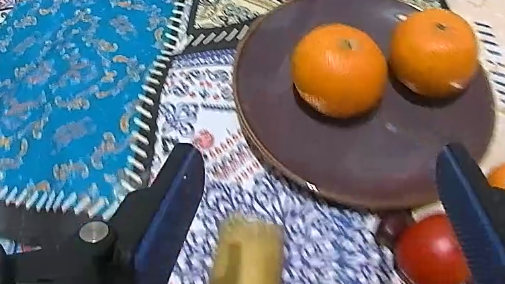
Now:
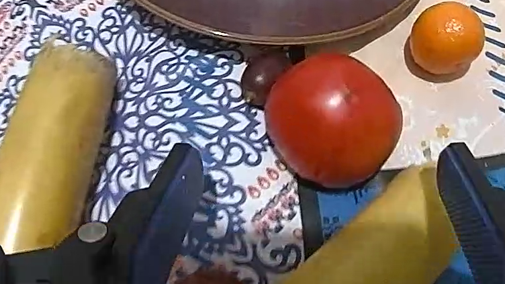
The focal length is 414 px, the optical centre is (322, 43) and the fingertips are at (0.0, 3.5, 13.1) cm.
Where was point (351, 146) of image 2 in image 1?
[454, 271]
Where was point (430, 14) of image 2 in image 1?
[496, 173]
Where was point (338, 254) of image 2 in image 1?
out of view
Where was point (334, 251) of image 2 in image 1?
out of view
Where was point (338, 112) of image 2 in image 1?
[448, 254]
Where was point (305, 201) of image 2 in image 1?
out of view
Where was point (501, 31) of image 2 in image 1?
out of view
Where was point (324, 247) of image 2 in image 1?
out of view
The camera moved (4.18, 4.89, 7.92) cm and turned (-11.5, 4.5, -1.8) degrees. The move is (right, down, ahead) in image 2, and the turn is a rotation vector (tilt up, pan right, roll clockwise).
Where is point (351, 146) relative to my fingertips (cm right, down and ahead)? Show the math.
Match in image 1: (454, 271)
Lens distortion: too large to triangulate
Depth by eye: about 13.1 cm
Right of the camera = (x - centre x) * depth / focal length = (351 - 322) * 13.1 / 414 = 0.9 cm
Down from the camera = (y - centre y) * depth / focal length = (146 - 43) * 13.1 / 414 = 3.3 cm
From the fingertips = (right, down, depth) - fingertips = (0.9, 3.3, 13.1) - (0.0, 3.5, 13.1) = (0.9, -0.2, 0.0) cm
Between the fingers? yes
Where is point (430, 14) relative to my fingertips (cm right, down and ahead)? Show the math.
Match in image 1: (496, 173)
Lens distortion: too large to triangulate
Depth by eye: about 17.6 cm
Right of the camera = (x - centre x) * depth / focal length = (430 - 322) * 17.6 / 414 = 4.6 cm
Down from the camera = (y - centre y) * depth / focal length = (14 - 43) * 17.6 / 414 = -1.2 cm
From the fingertips = (right, down, depth) - fingertips = (4.6, -1.2, 17.6) - (0.0, 3.5, 13.1) = (4.6, -4.7, 4.5) cm
Between the fingers? no
